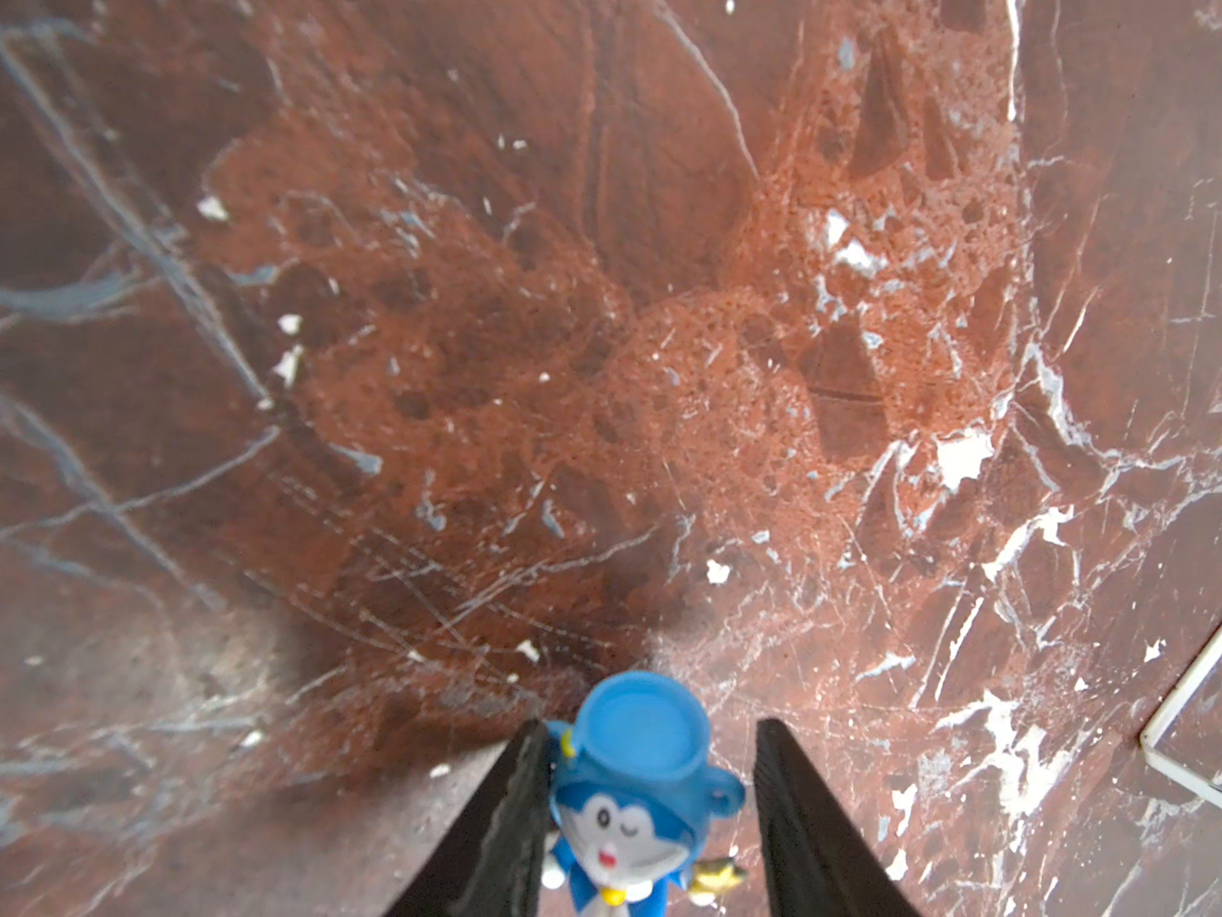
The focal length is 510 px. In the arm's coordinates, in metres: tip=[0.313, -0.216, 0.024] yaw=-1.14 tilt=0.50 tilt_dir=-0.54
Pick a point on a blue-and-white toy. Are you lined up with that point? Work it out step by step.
Blue-and-white toy: at (636, 802)
Where the gripper would land: (647, 754)
Offset right in the image: about -0.005 m
Offset up in the image: about 0.000 m
Image right, in the arm's axes = (cos(yaw), sin(yaw)) = (cos(-1.14), sin(-1.14)) = (0.418, -0.909)
Image up, in the arm's axes = (-sin(yaw), cos(yaw)) = (0.909, 0.418)
Move = offset right * image right + offset up * image up = -0.005 * (0.418, -0.909) + 0.000 * (0.909, 0.418) = (-0.002, 0.005) m
Goal = tip + move = (0.313, -0.216) + (-0.002, 0.005) = (0.311, -0.211) m
Length of the move = sqrt((-0.002)^2 + 0.005^2) = 0.005 m
Lined up (within 0.02 m)? 0.005 < 0.02, so yes
